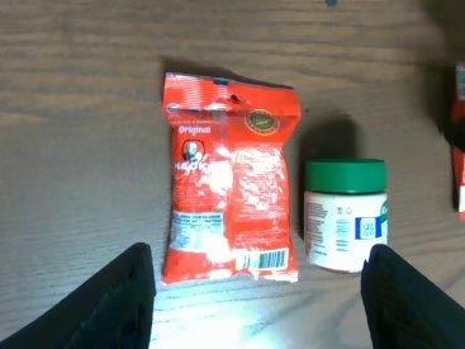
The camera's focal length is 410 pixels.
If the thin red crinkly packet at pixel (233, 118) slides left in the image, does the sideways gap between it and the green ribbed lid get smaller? no
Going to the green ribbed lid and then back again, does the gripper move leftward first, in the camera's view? no
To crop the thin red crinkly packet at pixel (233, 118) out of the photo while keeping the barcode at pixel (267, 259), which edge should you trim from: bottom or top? top
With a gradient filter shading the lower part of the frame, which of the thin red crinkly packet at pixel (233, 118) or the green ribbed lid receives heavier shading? the green ribbed lid
